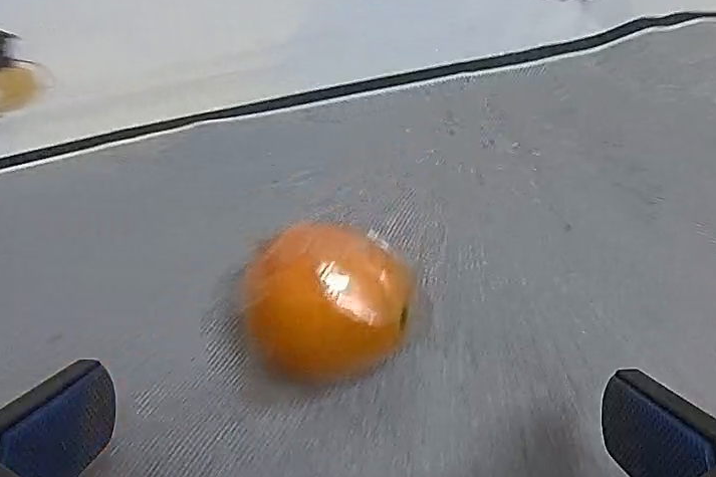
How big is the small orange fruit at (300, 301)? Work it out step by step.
Real span ≈ 3.9 cm
Edges: (240, 295), (410, 312)
Apparent span = sqrt((410 - 240)^2 + (312 - 295)^2) = 171 px
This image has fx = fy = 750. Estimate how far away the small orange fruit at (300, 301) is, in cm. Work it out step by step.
Distance from the camera = focal length * real span / apparent span = 750 * 3.9 / 171 = 17.1 cm
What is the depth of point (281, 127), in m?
0.249
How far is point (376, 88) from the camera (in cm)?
26.3
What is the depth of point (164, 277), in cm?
20.2
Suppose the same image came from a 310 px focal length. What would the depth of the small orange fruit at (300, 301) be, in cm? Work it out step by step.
Distance from the camera = focal length * real span / apparent span = 310 * 3.9 / 171 = 7.1 cm
